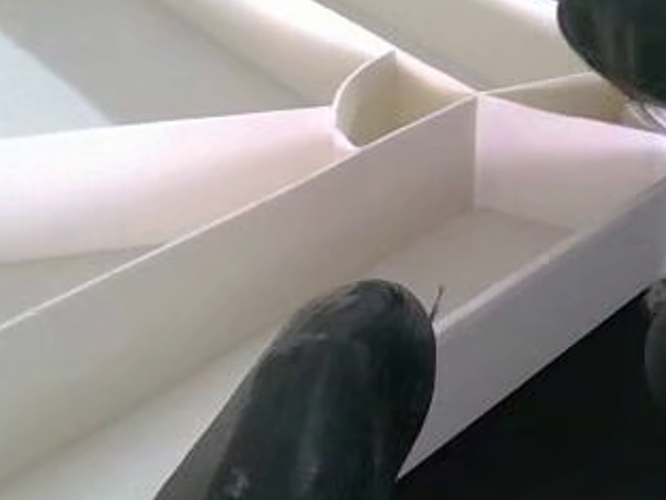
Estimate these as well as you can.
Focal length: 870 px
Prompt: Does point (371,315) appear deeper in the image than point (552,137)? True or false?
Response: False

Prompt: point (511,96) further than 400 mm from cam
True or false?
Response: False

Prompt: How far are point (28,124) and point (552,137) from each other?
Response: 138 mm

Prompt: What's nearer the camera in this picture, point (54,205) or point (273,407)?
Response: Point (273,407)

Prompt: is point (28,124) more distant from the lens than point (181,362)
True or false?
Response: True

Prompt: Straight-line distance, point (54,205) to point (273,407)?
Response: 149 mm

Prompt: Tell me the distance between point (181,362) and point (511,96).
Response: 94 mm

